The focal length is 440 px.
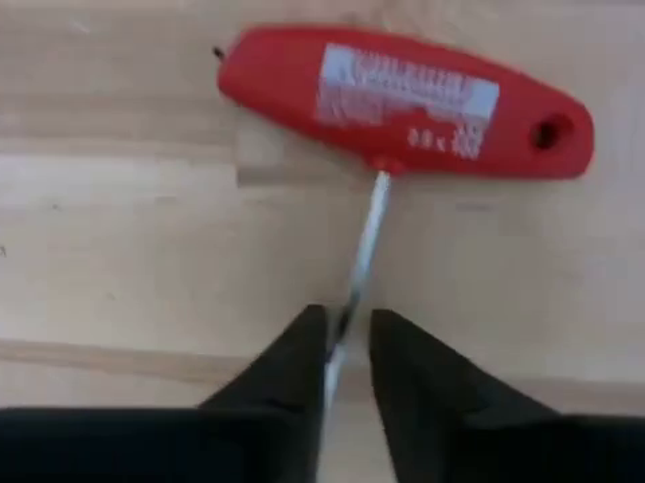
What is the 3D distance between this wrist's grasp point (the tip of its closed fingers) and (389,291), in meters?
0.014

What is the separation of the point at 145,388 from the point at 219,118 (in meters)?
0.068

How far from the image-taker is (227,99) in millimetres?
97

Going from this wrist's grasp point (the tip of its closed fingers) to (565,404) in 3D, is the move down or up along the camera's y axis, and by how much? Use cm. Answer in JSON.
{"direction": "down", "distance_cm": 2.0}

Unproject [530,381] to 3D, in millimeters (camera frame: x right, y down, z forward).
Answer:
(49, 33, 104)

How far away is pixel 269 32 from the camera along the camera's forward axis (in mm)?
84

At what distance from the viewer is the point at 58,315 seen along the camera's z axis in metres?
0.104

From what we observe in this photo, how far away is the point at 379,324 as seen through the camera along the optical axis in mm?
94

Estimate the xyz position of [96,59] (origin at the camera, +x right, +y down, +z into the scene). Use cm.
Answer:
(-5.1, -4.1, 9.6)

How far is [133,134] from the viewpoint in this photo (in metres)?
0.098

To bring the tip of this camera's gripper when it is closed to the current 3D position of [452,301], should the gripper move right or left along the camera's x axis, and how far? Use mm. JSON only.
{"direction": "right", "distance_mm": 24}

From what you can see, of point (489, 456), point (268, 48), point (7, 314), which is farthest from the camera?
point (7, 314)

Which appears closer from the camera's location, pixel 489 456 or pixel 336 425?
pixel 489 456

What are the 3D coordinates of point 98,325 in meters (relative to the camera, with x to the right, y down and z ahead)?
(-0.055, 0.021, 0.104)

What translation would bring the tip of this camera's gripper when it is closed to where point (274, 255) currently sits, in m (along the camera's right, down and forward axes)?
(-0.018, -0.016, -0.008)

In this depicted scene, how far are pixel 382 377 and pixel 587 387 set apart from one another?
2.06 inches

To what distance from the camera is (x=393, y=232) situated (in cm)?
9.9

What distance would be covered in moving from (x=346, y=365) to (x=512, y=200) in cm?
5.3

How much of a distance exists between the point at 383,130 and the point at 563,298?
58 millimetres

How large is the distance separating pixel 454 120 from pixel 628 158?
45 mm

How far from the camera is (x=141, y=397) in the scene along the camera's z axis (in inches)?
4.17

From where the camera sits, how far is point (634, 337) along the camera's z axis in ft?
0.335

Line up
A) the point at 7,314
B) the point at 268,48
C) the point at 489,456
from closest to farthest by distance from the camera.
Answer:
the point at 489,456
the point at 268,48
the point at 7,314

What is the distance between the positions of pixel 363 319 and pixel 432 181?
0.114 ft

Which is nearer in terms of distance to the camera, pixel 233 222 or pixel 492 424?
pixel 492 424

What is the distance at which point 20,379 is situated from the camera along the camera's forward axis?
106mm

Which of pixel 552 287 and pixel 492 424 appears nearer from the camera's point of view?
pixel 492 424
